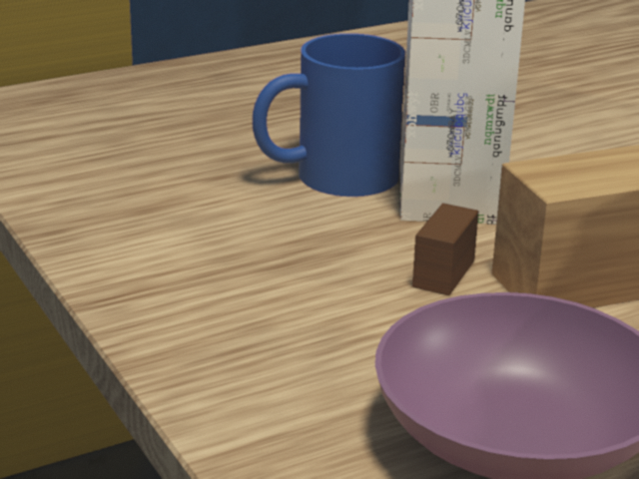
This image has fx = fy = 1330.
The bowl at (515, 384) — depth? Use a full sentence.
Answer:
In this image, the depth of the bowl at (515, 384) is roughly 69.2 cm.
How much greater is the camera distance to the surface at (255, 39) than to the surface at (502, 382)? Use a full sentence.
Answer:
From the viewpoint, the surface at (255, 39) is farther than the surface at (502, 382) by approximately 254.3 cm.
Answer this for the image: the surface at (418, 173) closer to the camera than the surface at (602, 411)? Return a boolean.
Answer:
false
Which one is less deep in the scene, the mug at (342, 114) or the surface at (397, 357)? Use a full sentence.
Answer:
Between the mug at (342, 114) and the surface at (397, 357), the one closer to the camera is the surface at (397, 357).
In this picture, how far from the camera is the block at (444, 248)? Use a full sentence.
Answer:
The block at (444, 248) lies at roughly 76.6 cm from the camera.
Work out how far the surface at (171, 122) is from the block at (444, 248). Use a full sentence.
Answer:
The actual distance between the surface at (171, 122) and the block at (444, 248) is close to 31.3 cm.
